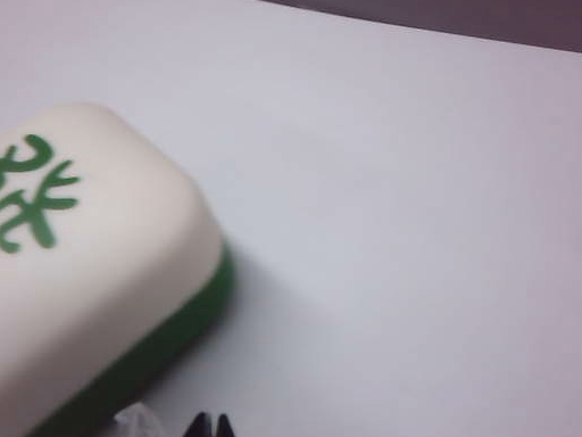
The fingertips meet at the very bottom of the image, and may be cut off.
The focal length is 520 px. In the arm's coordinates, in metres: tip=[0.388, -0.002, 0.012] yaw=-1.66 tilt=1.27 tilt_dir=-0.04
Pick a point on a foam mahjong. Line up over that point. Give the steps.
Foam mahjong: at (26, 294)
Going straight down, the gripper lands: below the picture
Offset right in the picture ≈ -0.050 m
Offset up in the picture ≈ 0.036 m
Picture right, in the arm's axes = (cos(yaw), sin(yaw)) = (cos(-1.66), sin(-1.66)) = (-0.089, -0.996)
Picture up, in the arm's axes = (-sin(yaw), cos(yaw)) = (0.996, -0.089)
Move = offset right * picture right + offset up * picture up = -0.050 * (-0.089, -0.996) + 0.036 * (0.996, -0.089) = (0.040, 0.047) m
Target = tip + move = (0.388, -0.002) + (0.040, 0.047) = (0.428, 0.045) m
Distance to move = sqrt(0.040^2 + 0.047^2) = 0.062 m
Lined up before the move (within 0.02 m)? 0.062 >= 0.02, so no
